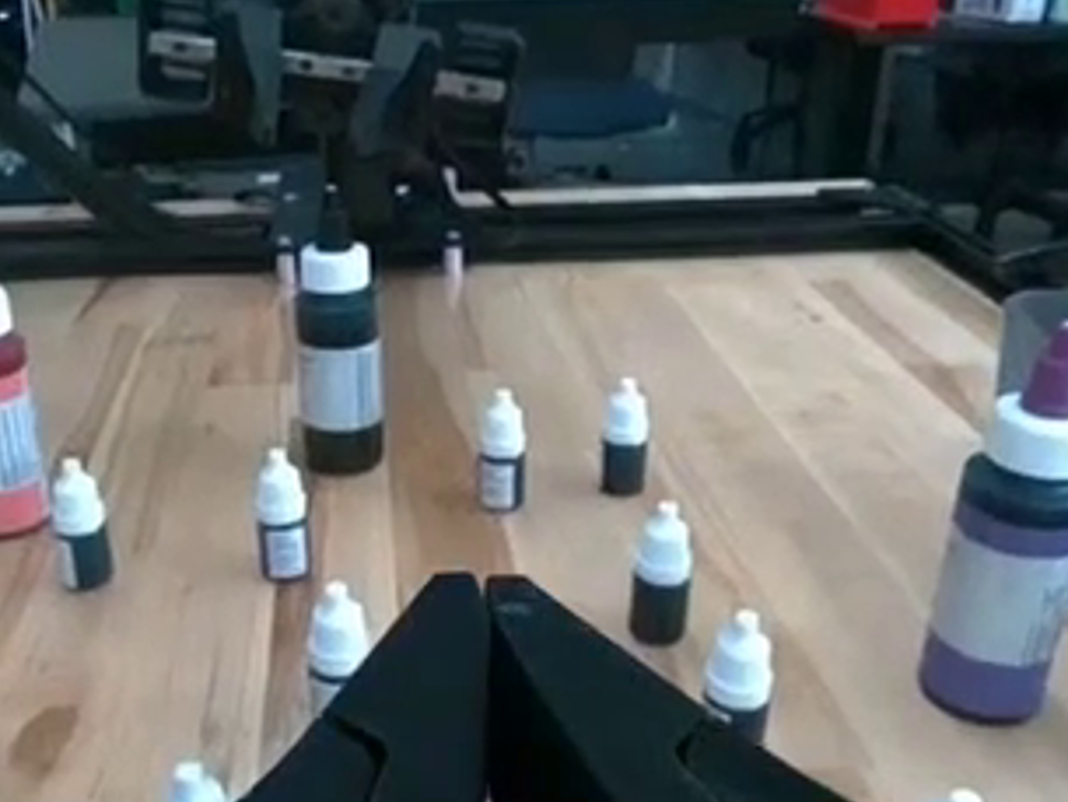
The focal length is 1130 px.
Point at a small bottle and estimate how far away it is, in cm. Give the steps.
Position in the image: (663, 548)
Opposite edges: (655, 643), (669, 504)
Span in pixels = √((669 - 655)² + (643 - 504)²) = 140 px
Physical span ≈ 4.7 cm
Depth = focal length · physical span / span in pixels = 1130 · 4.7 / 140 = 37.9 cm
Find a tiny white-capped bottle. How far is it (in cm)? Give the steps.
Position in the image: (281, 502)
Opposite edges: (276, 450), (287, 579)
Span in pixels = √((287 - 276)² + (579 - 450)²) = 129 px
Physical span ≈ 4.8 cm
Depth = focal length · physical span / span in pixels = 1130 · 4.8 / 129 = 42.0 cm
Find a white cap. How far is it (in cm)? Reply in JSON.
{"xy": [740, 677], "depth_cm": 30.5}
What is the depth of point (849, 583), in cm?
40.1
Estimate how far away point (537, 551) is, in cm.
42.5
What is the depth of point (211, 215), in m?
0.756
